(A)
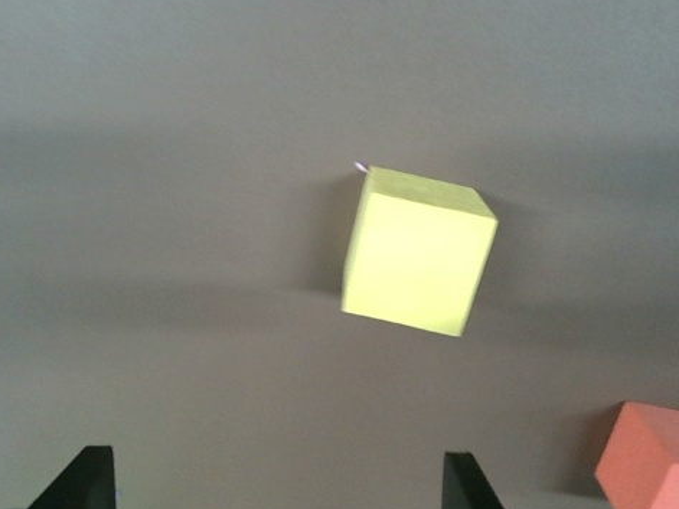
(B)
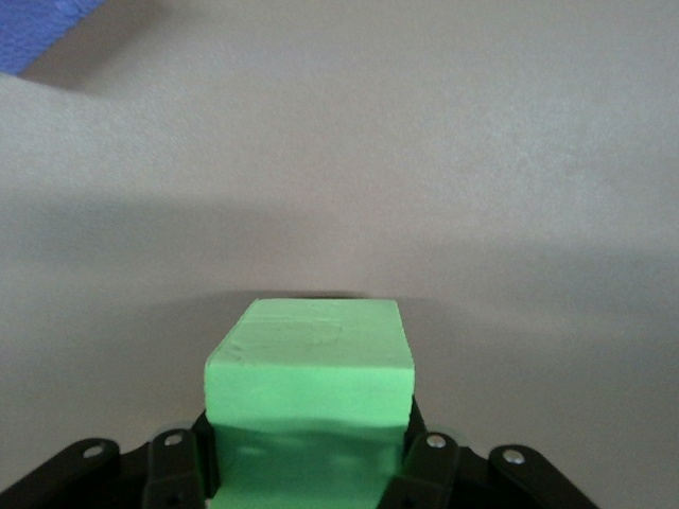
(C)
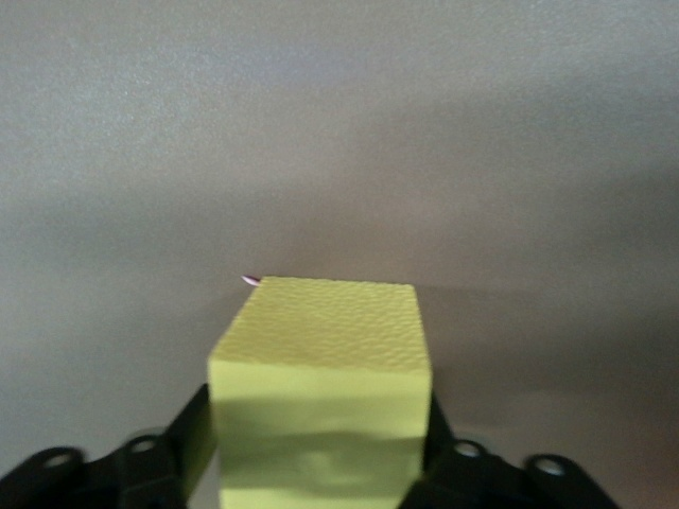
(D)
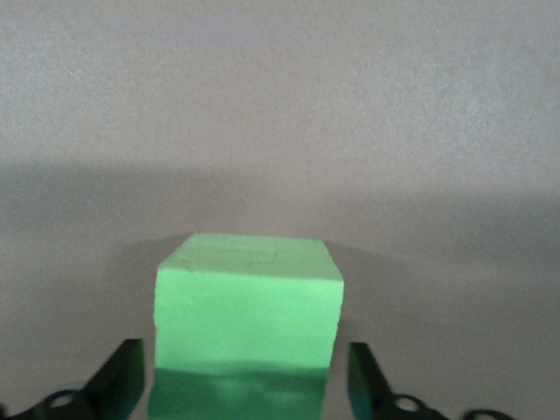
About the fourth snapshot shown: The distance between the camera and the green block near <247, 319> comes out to 4.8 inches.
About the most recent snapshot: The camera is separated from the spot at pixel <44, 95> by 6.5 inches.
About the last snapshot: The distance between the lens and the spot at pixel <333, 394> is 7.5 inches.
